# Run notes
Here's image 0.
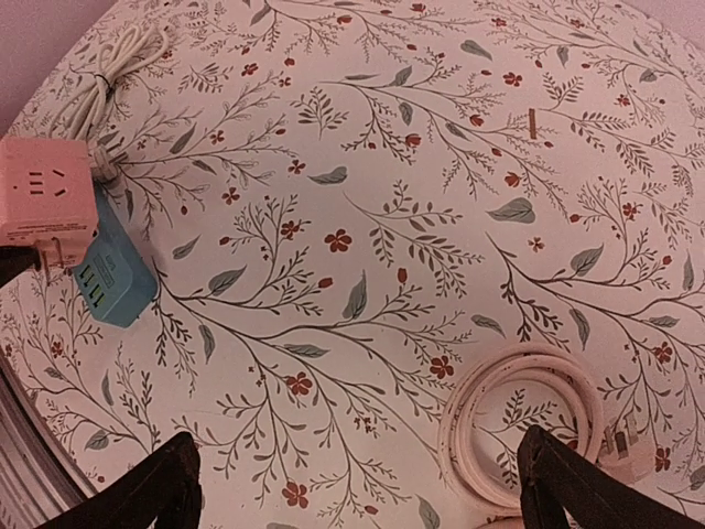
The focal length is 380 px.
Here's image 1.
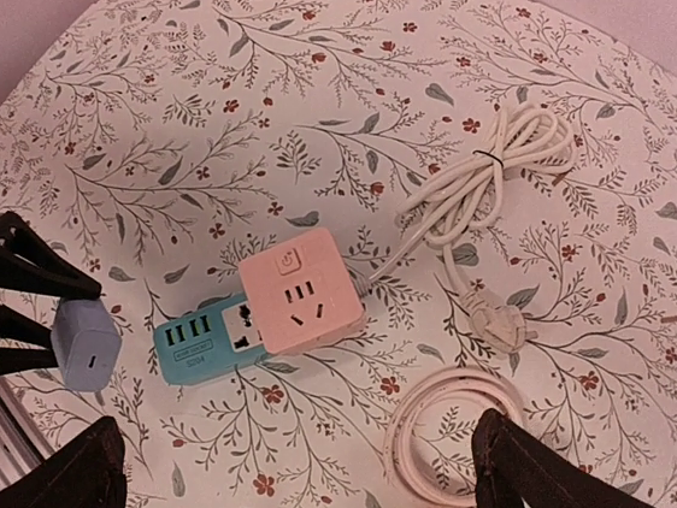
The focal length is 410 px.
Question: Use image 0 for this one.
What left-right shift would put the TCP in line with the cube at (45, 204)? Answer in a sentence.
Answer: The sideways correction needed to align the end effector with the cube at (45, 204) is 16.1 centimeters left.

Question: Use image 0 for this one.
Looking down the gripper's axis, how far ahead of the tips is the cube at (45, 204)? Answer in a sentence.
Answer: The approach-axis offset between the TCP and the cube at (45, 204) is 8.6 centimeters.

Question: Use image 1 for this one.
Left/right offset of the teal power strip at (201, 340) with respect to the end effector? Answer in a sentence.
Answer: I need to move sideways to line up with the teal power strip at (201, 340), and the move is 6.8 centimeters left.

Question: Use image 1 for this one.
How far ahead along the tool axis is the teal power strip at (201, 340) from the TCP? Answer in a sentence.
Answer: The forward offset of the teal power strip at (201, 340) from the gripper's fingertips along the approach axis is 17.0 centimeters.

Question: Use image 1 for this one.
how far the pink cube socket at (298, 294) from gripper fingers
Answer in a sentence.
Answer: From the end effector fingertips to the pink cube socket at (298, 294) it is 13.6 centimeters.

